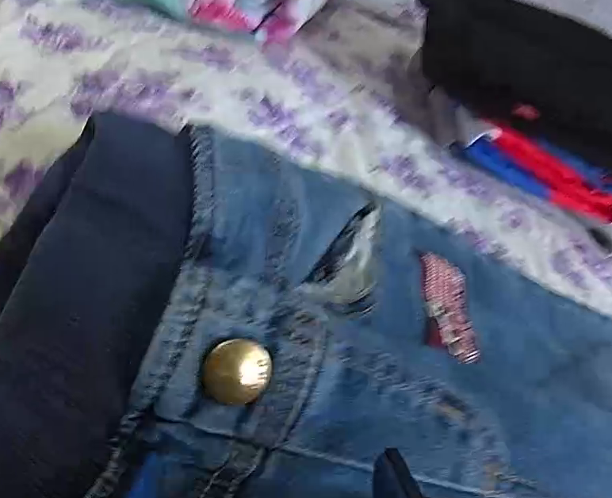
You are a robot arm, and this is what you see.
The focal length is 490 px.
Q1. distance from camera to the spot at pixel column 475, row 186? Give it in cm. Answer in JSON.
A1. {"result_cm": 38.5}

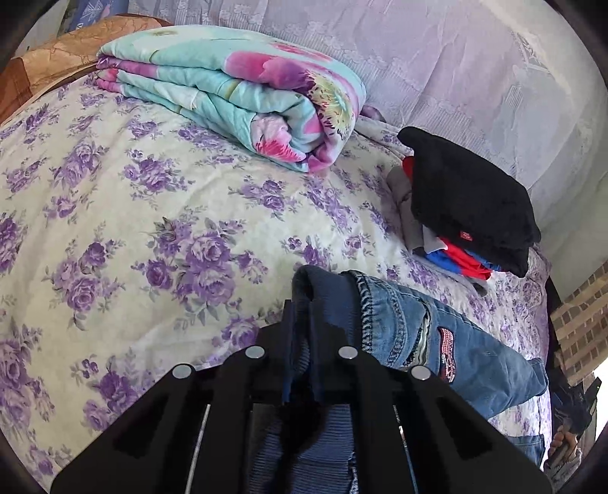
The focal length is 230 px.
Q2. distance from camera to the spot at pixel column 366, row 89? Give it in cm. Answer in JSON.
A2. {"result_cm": 48.9}

